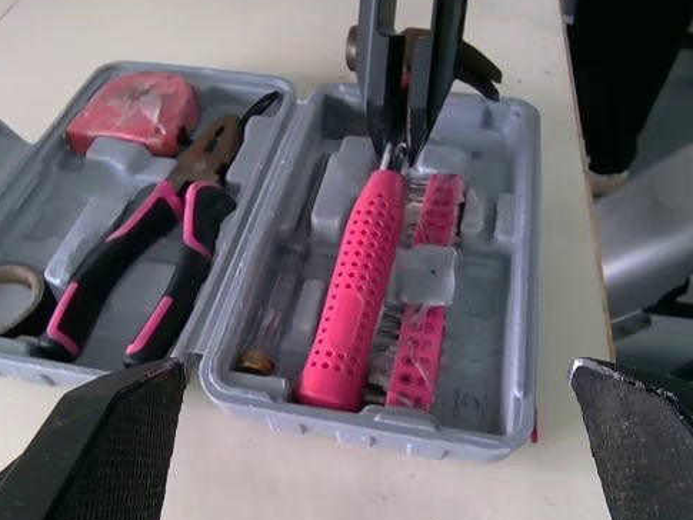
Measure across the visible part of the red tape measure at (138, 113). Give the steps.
True size ≈ 6.4 cm
Endpoints: (78, 112), (200, 116)
Apparent size = √((200 − 78)² + (116 − 112)²) = 122 px
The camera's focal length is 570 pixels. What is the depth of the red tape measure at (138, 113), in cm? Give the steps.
Depth = focal length × true size / apparent size = 570 × 6.4 / 122 = 29.9 cm
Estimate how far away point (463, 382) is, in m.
0.22
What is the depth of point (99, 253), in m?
0.25
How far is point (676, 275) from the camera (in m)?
0.39
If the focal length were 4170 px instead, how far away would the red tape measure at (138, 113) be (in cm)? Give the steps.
Depth = focal length × true size / apparent size = 4170 × 6.4 / 122 = 218.8 cm
